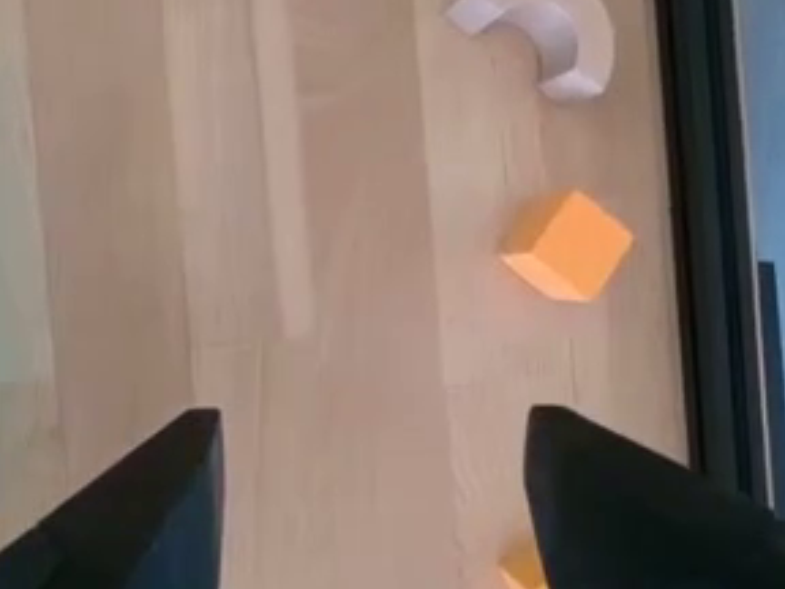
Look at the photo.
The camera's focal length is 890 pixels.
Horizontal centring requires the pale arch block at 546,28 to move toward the left.
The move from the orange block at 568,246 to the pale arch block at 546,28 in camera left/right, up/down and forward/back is 4 mm to the left, 81 mm up and 12 mm forward.
